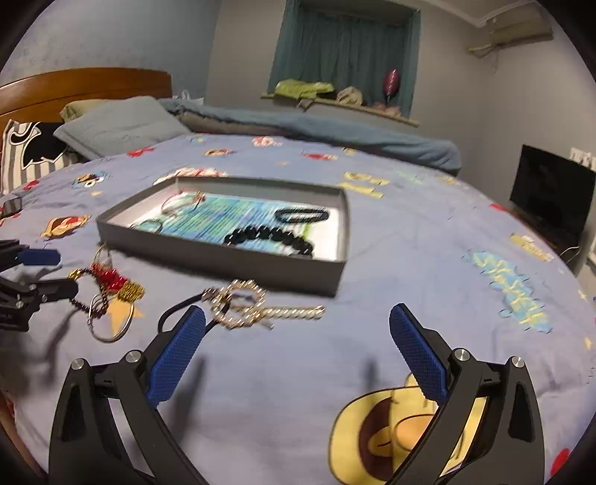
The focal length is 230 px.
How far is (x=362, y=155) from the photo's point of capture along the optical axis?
97.7cm

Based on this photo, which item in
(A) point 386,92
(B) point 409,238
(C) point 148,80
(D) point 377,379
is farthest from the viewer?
(A) point 386,92

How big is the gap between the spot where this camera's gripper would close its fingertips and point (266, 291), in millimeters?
55

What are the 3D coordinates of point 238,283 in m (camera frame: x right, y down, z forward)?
(-0.044, 0.030, 0.174)

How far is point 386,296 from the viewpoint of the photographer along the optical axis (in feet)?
0.600

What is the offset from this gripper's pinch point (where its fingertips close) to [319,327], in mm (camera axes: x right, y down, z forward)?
(16, 20, 21)

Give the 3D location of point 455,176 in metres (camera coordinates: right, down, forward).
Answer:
(0.903, -0.384, 1.019)

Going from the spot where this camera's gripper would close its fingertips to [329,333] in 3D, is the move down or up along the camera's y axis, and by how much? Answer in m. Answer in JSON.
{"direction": "down", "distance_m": 0.023}

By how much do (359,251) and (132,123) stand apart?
1.119m

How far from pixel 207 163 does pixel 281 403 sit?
59.4 centimetres

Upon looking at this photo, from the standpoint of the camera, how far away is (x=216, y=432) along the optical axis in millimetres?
88

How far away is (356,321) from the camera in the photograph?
0.157m

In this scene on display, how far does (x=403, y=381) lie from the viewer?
0.379ft

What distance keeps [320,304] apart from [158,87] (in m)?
1.951

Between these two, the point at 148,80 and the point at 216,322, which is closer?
the point at 216,322

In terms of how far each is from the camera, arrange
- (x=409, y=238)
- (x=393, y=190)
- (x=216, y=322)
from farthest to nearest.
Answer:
1. (x=393, y=190)
2. (x=409, y=238)
3. (x=216, y=322)

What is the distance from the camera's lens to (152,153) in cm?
63.0

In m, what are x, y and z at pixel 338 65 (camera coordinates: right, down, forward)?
(0.520, -2.179, 2.120)

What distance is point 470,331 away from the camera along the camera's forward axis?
0.145 meters

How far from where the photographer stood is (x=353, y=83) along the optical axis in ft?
7.340

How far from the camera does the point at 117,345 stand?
11.9 centimetres

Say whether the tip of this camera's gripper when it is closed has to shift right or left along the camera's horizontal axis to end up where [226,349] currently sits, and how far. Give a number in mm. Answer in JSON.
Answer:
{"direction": "left", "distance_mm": 45}

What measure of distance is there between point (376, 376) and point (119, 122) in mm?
1179

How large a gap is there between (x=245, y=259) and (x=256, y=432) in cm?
12.5

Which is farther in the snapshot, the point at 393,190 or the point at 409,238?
the point at 393,190

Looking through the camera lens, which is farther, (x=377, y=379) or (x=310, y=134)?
(x=310, y=134)

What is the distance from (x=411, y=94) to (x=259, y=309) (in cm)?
249.9
